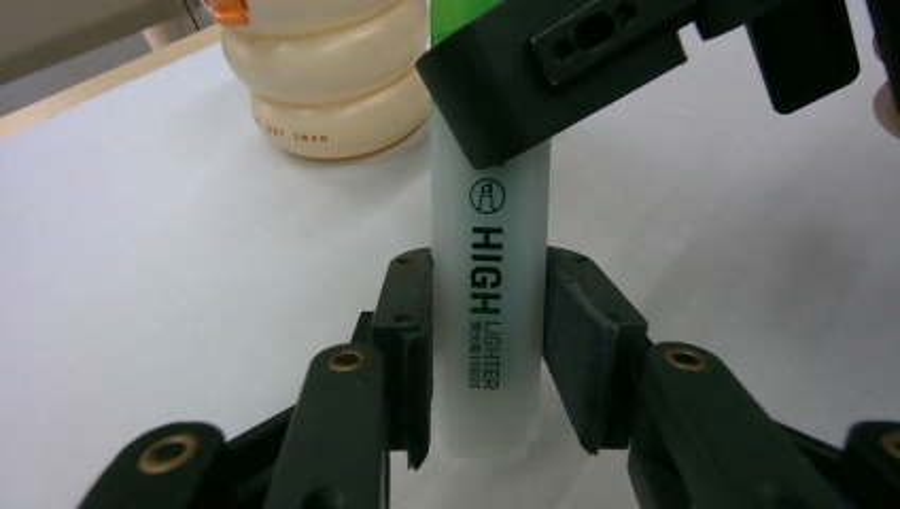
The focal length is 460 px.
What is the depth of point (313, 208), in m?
0.227
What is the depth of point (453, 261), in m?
0.094
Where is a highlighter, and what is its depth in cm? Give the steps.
Pixel: (491, 319)
Edge pixels: (434, 283), (544, 283)
Apparent size = 544 - 434 = 110 px
True size: about 2.3 cm
Distance from the camera = focal length * true size / apparent size = 460 * 2.3 / 110 = 9.6 cm
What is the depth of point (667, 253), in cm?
18.7
